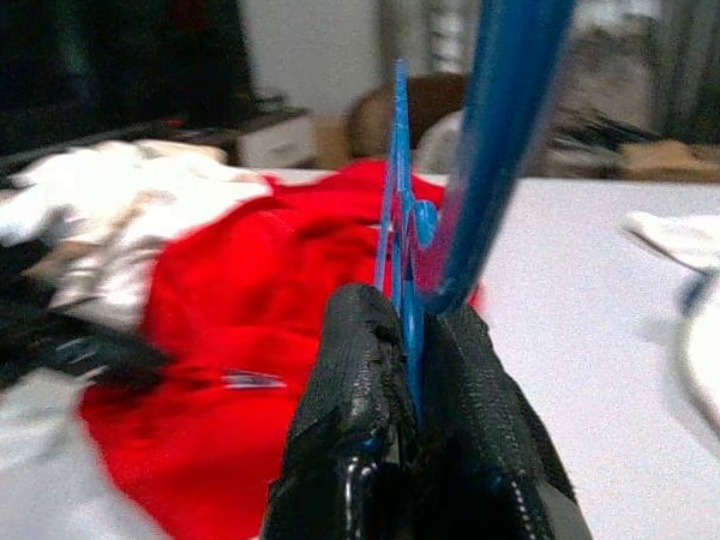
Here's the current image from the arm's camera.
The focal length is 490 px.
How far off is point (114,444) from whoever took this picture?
27.1 centimetres
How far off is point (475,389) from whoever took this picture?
6.4 centimetres
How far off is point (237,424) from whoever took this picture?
23.7 centimetres
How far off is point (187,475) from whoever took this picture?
23.3 centimetres
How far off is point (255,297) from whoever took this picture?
33.2 centimetres
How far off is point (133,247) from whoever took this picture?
42.6 centimetres
